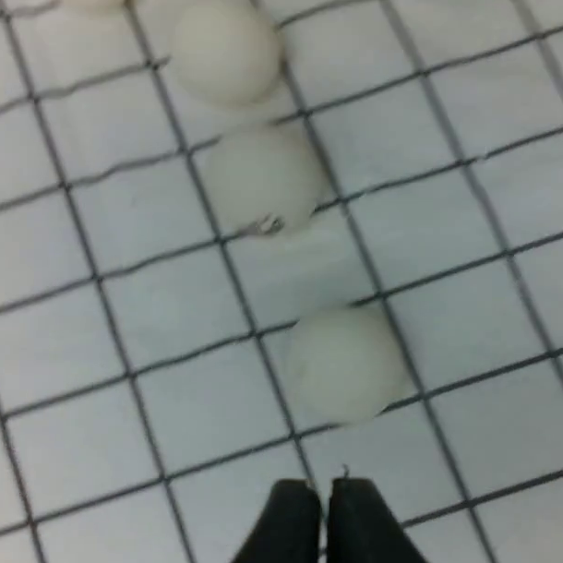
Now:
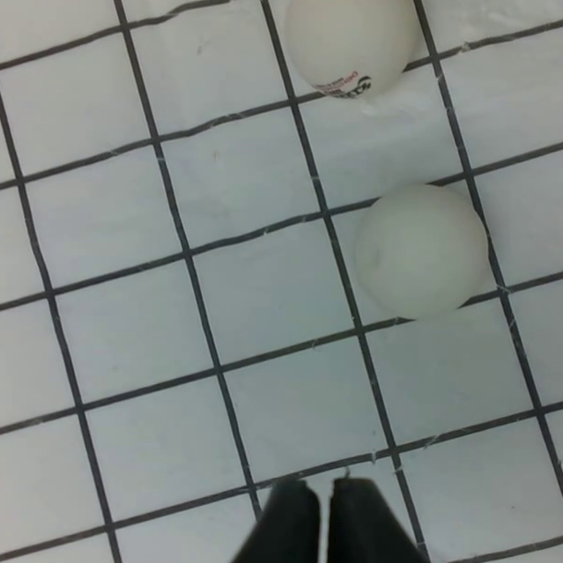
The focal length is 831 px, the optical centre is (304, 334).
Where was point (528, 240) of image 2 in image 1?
[441, 349]
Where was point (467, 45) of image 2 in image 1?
[370, 189]
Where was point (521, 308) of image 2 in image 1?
[442, 410]
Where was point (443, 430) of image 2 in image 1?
hidden
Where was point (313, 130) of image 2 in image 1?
[240, 264]
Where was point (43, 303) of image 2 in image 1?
out of view
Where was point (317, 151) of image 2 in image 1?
[248, 279]
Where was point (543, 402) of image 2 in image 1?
[471, 495]
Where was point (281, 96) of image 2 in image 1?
[209, 236]
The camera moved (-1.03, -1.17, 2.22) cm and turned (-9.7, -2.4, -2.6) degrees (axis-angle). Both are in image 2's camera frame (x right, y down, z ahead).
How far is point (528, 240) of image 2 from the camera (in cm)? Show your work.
Same point in image 1: (441, 349)
Lens distortion: small
Without the rotation = (441, 349) rotated by (9.7, 2.4, 2.6) degrees = (481, 214)
Disparity in x = 481 - 528 = -47 px
Pixels from centre = 481 - 304 = 177 px
Depth = (focal length · move right - pixels from centre · move ahead) / disparity = (831 · (-1.03) - 177 · 2.22) / (-47) = (-855.93 - 392.94) / (-47) = -1248.87 / (-47) = 26.6 cm
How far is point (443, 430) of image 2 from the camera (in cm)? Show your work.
Same point in image 1: hidden, so can't triangulate
Depth by eye ≈ 26.6 cm
